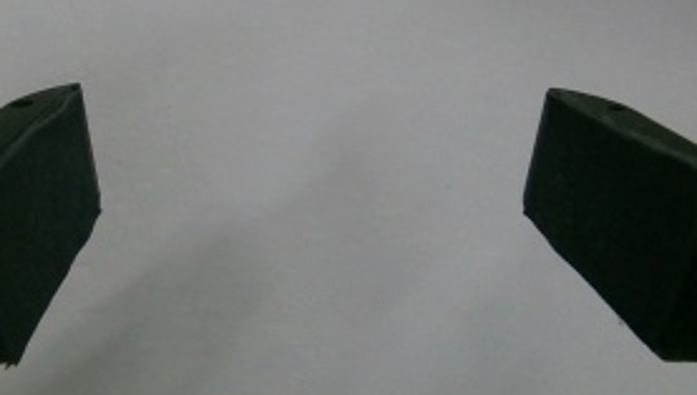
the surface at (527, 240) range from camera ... 0.164 m.
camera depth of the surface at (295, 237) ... 0.144 m.
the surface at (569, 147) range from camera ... 0.094 m.
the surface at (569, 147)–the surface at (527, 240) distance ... 0.074 m.
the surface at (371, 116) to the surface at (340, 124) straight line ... 0.011 m.
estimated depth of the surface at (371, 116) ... 0.169 m.
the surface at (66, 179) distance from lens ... 0.082 m.
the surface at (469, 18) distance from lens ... 0.200 m.
